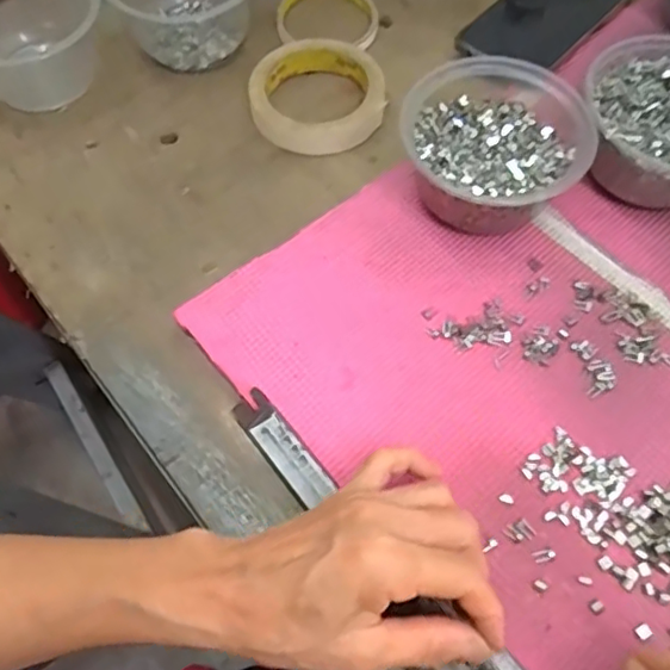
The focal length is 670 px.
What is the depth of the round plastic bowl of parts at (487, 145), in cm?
43.4
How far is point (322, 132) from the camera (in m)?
0.488
